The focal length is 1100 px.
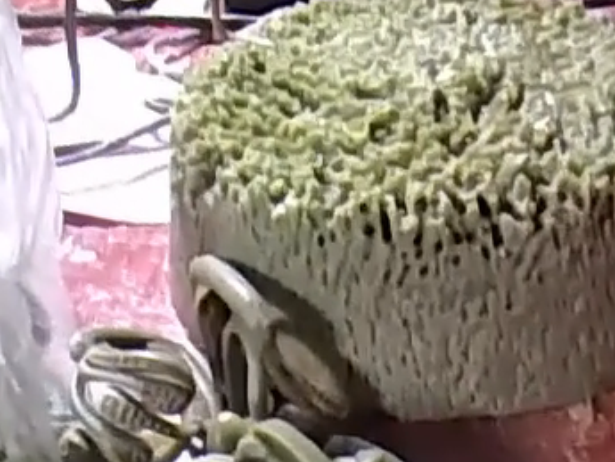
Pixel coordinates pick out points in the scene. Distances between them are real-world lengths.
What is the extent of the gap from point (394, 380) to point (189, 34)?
18.0cm

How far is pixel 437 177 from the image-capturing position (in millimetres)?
187

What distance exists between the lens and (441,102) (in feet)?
0.671

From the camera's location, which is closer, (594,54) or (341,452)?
(341,452)

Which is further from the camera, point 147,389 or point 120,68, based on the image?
point 120,68

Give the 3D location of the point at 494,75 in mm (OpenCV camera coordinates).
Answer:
(36, -30, 213)

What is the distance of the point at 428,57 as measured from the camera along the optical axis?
0.220 meters

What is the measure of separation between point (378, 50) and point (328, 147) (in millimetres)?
39

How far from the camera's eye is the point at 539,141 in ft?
0.641

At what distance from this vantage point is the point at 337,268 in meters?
0.189

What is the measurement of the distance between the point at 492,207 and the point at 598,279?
0.079 ft

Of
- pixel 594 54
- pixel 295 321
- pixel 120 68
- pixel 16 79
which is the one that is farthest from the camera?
pixel 120 68

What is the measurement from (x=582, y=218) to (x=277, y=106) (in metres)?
0.063

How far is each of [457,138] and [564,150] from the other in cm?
1.9

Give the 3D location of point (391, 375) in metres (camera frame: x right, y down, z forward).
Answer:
(0.015, 0.026, 0.195)

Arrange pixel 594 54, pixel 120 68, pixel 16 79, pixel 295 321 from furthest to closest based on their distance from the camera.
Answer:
pixel 120 68 > pixel 594 54 > pixel 295 321 > pixel 16 79

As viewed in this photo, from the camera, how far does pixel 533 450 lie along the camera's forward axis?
0.634 feet

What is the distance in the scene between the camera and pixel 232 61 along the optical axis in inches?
9.00

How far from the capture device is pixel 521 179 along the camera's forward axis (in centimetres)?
18.6

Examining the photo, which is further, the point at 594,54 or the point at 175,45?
the point at 175,45

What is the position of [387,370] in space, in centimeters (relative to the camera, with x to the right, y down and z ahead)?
(1.4, 2.5, 19.5)

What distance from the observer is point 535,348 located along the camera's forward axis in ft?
0.634

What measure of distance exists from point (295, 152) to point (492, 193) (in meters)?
0.036
